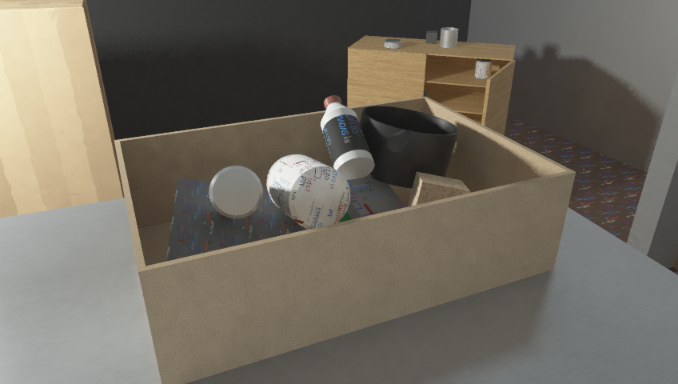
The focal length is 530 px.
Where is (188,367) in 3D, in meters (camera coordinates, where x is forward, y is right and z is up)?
(0.624, -0.178, -0.207)

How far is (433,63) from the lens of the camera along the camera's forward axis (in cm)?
281.2

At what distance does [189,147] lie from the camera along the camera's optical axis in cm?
92.0

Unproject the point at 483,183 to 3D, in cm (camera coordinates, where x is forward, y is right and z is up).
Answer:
(95.3, 26.0, 1.5)

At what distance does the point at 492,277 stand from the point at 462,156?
28.5cm

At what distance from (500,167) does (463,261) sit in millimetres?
233

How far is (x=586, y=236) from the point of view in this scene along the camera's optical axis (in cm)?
92.7

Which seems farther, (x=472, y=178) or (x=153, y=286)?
(x=472, y=178)

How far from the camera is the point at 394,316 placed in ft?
2.408

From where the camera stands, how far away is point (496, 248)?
30.01 inches

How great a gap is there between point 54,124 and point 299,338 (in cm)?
157.0

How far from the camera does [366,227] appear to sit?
0.646 metres

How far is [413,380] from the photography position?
0.637 meters

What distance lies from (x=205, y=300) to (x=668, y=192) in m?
1.835

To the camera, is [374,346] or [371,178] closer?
[374,346]

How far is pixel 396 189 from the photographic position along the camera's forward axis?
3.551 ft

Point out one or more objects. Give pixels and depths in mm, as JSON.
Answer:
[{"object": "pot", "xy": [419, 146], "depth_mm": 845}, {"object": "jar", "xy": [308, 190], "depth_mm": 694}, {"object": "can", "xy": [235, 192], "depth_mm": 655}, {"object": "bottle", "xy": [345, 140], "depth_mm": 838}]

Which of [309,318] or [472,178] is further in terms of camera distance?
[472,178]
